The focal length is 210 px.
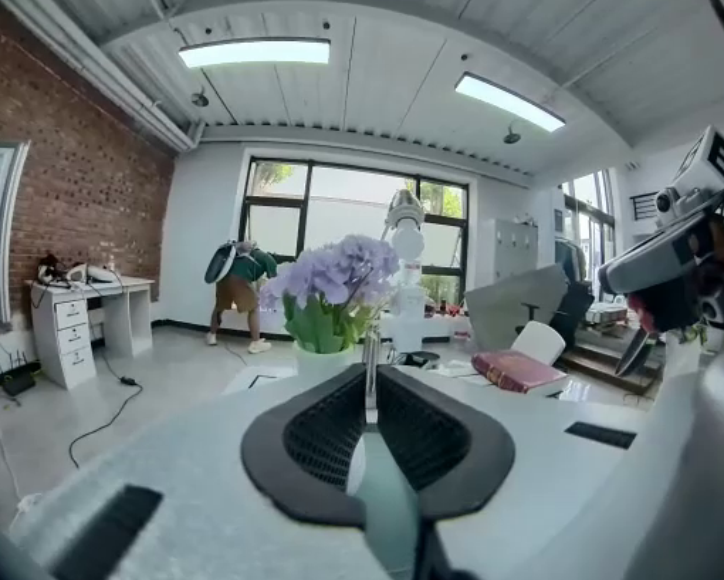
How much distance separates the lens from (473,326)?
2.371 metres

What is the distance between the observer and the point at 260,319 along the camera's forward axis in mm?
2772

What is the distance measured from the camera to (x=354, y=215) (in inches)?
120.51

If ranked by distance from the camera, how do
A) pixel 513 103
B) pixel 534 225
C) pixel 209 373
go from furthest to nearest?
pixel 534 225
pixel 209 373
pixel 513 103

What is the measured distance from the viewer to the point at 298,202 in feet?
9.583

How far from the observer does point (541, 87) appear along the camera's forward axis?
43.28 inches

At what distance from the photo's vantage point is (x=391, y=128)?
91.60 inches

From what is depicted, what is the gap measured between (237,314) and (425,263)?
9.483 feet

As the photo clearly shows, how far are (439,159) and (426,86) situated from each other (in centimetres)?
132.0

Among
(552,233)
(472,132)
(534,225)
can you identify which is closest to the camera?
(472,132)

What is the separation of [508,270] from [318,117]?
3.375 meters

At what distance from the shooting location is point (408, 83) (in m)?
1.499

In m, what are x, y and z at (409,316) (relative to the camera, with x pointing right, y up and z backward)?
(0.597, -0.340, -2.679)

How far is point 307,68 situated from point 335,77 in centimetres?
29.5

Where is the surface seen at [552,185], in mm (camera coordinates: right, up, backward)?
(3264, 1689, -2592)

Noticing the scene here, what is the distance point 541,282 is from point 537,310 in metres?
0.525

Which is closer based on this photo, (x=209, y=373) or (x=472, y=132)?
(x=209, y=373)

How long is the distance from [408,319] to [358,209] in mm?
1742

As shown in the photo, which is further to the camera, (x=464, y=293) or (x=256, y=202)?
(x=256, y=202)

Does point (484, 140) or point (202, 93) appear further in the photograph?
point (484, 140)

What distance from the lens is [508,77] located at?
1133 millimetres

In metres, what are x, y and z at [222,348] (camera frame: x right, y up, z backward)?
(-1.634, -0.725, -2.292)

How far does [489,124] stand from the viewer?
1.892 m
